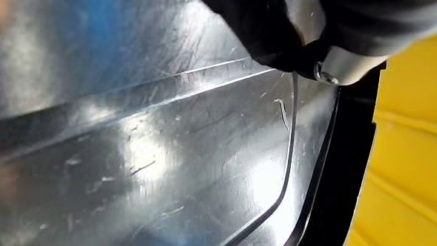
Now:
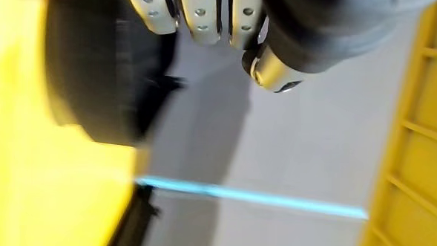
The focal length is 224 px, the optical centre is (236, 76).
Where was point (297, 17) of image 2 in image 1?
on the gripper
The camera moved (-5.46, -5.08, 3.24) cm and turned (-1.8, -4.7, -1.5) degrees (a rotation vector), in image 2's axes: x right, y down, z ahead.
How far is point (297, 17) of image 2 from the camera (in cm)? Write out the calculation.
In image 1: it moves with the camera, so can't triangulate
Depth by eye: about 6.7 cm
